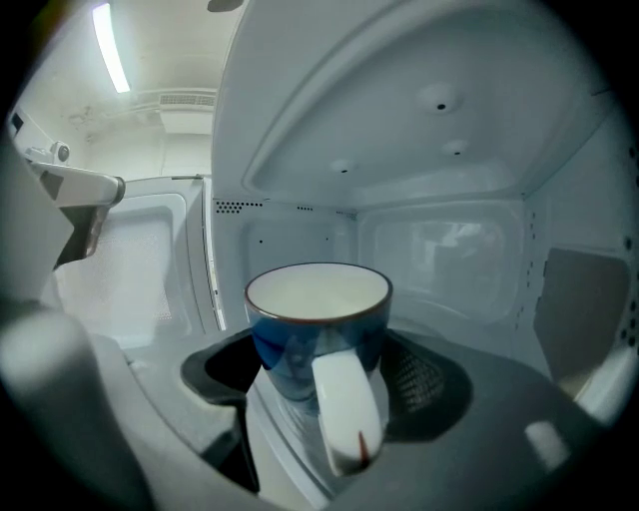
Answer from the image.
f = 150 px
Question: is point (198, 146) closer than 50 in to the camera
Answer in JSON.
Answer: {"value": false}

